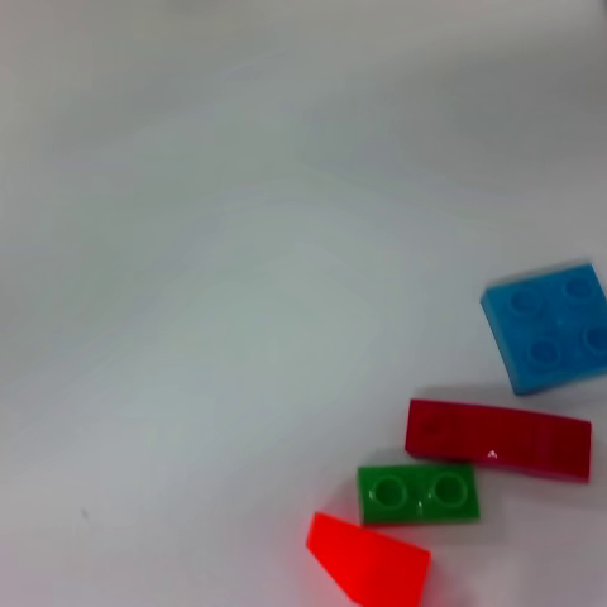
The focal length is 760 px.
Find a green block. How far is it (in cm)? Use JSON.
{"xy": [417, 493], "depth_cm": 21.5}
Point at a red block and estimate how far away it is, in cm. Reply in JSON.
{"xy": [524, 441], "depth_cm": 21.3}
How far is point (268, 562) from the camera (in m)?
0.22
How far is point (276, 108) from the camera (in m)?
0.27
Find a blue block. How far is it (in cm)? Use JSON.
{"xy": [551, 321], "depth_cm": 22.5}
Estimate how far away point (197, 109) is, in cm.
27.8
